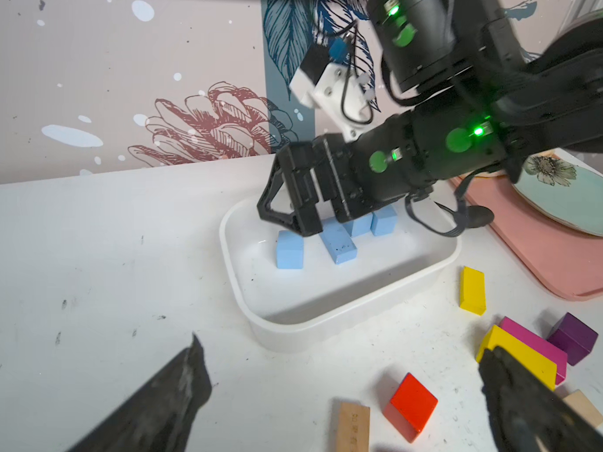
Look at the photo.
### Reading the image from its top edge downward, does the red block at (x=408, y=411) come after the small blue cube at (x=387, y=221)?
yes

### A laser rangefinder at the camera fires one pulse that strikes both the blue block at (x=340, y=246) and the red block at (x=408, y=411). Does the reflection off the blue block at (x=340, y=246) come back later?
yes

### If the two objects were slid sideways until they lined up along the camera's line of sight, which would be blocked from view, the red block at (x=408, y=411) or the blue block at (x=340, y=246)?
the blue block

### Looking from the bottom of the picture upward, is the small blue cube at (x=387, y=221) seen later than the red block at (x=408, y=411)?
yes

### After a vertical cut through the gripper's center, which piece, left or right, should I keep to hold on to the red block at (x=408, y=411)?
right

